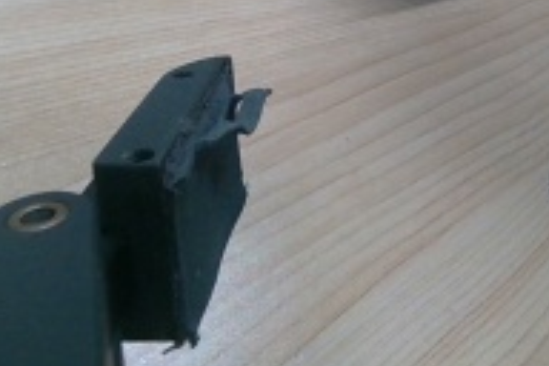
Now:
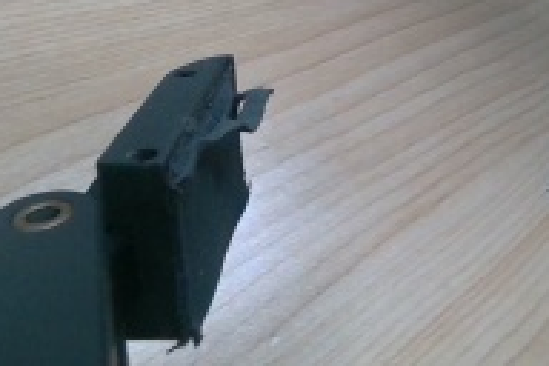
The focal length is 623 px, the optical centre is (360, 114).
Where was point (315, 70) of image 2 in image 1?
[329, 112]
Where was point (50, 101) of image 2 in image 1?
[97, 144]
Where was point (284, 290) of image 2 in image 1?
[306, 313]
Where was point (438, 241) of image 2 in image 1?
[442, 269]
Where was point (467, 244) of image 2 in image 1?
[468, 271]
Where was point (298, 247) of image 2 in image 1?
[318, 274]
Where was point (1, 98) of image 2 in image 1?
[55, 142]
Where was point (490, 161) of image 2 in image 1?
[488, 195]
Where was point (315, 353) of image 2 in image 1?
out of view
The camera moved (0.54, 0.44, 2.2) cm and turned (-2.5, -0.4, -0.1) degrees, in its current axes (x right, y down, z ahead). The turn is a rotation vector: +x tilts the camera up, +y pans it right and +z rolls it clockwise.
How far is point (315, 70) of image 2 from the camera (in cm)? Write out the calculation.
Match in image 1: (329, 112)
Lens distortion: small
Corrected for the turn = (329, 112) rotated by (2.5, 0.4, 0.1) degrees = (333, 85)
Shift in x = 333 − 315 = 18 px
Pixels from centre = 333 − 360 = -27 px
Depth = (focal length × move right − pixels from centre × move ahead) / shift = (623 × 0.54 − (-27) × 2.2) / 18 = (336.42 − (-59.4)) / 18 = 395.82 / 18 = 22.0 cm
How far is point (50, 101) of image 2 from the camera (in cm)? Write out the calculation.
Match in image 1: (97, 144)
Lens distortion: small
Corrected for the turn = (97, 144) rotated by (2.5, 0.4, 0.1) degrees = (102, 116)
Shift in x = 102 − 50 = 52 px
Pixels from centre = 102 − 360 = -258 px
Depth = (focal length × move right − pixels from centre × move ahead) / shift = (623 × 0.54 − (-258) × 2.2) / 52 = (336.42 − (-567.6)) / 52 = 904.02 / 52 = 17.4 cm
